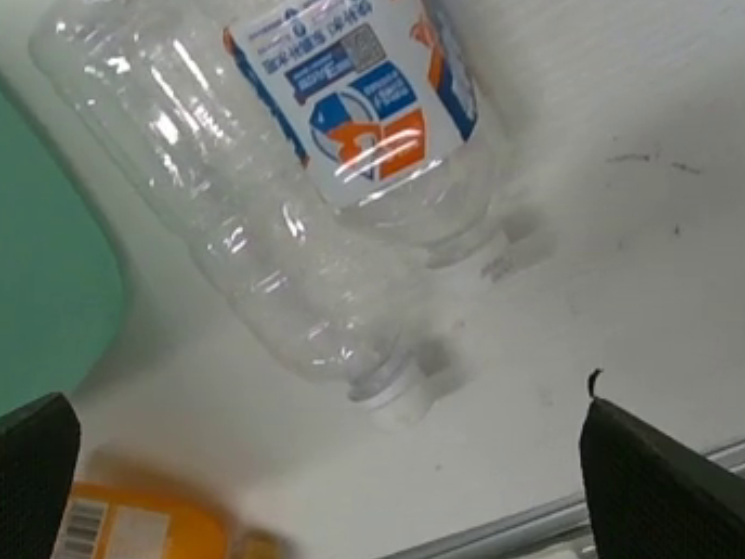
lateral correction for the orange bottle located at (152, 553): Left by 9.8 cm.
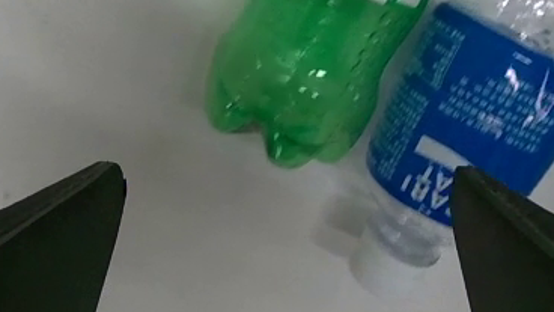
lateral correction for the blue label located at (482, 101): Right by 6.3 cm.
